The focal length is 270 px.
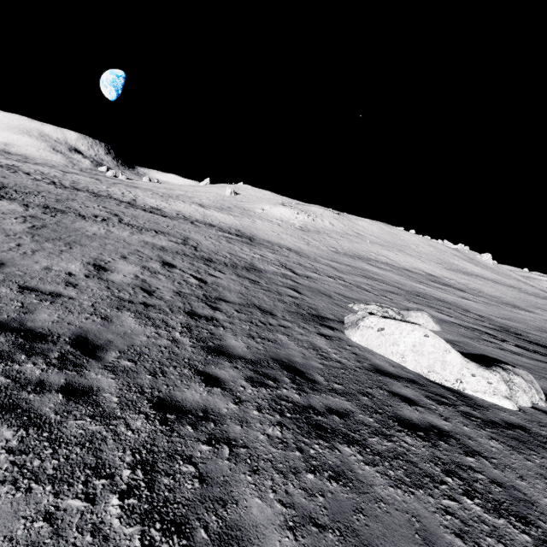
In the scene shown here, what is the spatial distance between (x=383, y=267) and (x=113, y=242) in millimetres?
31689

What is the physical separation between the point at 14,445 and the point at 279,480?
2.85 metres

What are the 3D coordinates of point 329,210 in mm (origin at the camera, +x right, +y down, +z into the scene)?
(14392, -16150, 70312)

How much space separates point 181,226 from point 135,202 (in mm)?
14847

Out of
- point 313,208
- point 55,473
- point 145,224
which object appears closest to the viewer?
point 55,473

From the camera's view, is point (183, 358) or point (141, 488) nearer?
point (141, 488)

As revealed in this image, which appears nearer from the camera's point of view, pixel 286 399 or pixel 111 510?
pixel 111 510

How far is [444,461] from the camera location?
412 cm

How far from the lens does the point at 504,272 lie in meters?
76.1

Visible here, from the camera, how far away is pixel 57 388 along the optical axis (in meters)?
3.82

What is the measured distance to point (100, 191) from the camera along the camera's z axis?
133 ft

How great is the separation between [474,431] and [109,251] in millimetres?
13909

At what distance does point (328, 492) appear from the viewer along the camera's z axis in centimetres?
313

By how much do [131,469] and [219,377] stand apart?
87.7 inches

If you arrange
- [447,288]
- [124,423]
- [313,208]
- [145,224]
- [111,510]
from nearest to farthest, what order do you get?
[111,510] < [124,423] < [145,224] < [447,288] < [313,208]

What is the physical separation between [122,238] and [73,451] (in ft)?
48.0

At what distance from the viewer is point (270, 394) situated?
4.86m

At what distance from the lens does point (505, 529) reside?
10.4 feet

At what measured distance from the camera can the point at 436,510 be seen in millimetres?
3217

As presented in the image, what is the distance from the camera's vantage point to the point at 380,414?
5.04 m

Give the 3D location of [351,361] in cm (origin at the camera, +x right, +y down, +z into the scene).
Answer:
(209, 235, 732)

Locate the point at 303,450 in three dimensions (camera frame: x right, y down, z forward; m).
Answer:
(0.41, 2.39, 3.69)

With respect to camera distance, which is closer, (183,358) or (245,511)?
(245,511)
